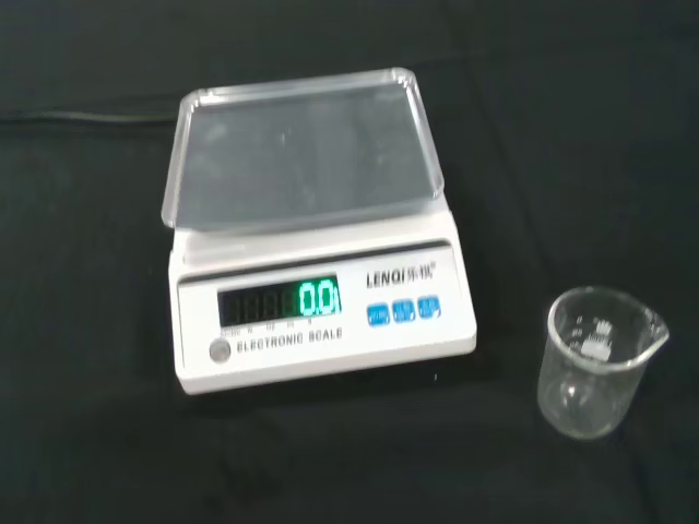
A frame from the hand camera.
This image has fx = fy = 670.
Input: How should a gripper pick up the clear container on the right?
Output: Gently by its sides, keeping it upright.
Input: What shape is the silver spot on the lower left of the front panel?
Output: Round.
Input: Looking at this photo, what's the depth of the scale near (311, 230) in inches? No need to be exact. Return JSON.
Output: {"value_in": 17}
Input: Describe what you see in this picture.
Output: A white electronic scale with a clear tray on top sits on a black cloth, its display lit with green digits. An empty clear glass beaker stands to the right of it. A dark cable runs in from the left behind the scale.
